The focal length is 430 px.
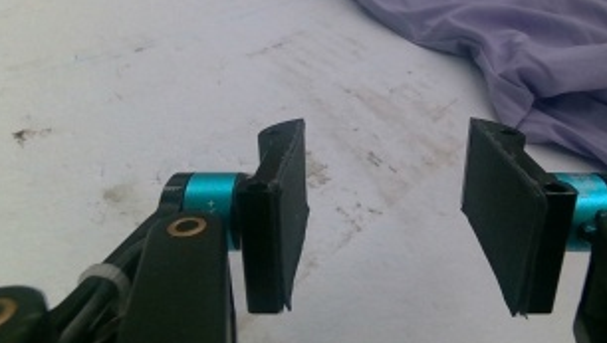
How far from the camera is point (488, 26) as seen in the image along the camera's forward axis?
276mm

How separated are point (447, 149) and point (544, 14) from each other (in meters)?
0.16

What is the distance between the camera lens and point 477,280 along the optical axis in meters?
0.16

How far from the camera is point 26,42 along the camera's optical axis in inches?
8.98

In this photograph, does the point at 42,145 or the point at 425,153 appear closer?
the point at 42,145

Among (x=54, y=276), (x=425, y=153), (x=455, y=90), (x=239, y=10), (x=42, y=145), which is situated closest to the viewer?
(x=54, y=276)

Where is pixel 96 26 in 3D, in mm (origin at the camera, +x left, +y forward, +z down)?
(113, 245, -80)

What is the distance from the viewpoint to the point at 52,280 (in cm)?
14.4

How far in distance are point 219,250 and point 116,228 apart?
10.4cm

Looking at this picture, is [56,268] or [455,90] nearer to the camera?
[56,268]

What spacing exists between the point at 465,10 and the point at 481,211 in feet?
0.74

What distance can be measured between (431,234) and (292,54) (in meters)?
0.14

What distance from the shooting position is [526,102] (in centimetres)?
22.4

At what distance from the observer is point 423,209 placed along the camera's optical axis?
0.592 feet

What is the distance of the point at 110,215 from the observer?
162 millimetres

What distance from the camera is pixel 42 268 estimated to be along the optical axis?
146 mm

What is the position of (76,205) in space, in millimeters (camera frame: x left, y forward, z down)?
(81, 164, 12)

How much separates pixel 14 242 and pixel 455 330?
0.488 ft

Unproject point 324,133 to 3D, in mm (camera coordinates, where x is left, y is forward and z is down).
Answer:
(-10, 206, -18)

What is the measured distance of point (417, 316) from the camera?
0.482ft

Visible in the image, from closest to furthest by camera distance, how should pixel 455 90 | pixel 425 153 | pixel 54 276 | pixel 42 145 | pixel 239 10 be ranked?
pixel 54 276, pixel 42 145, pixel 425 153, pixel 455 90, pixel 239 10
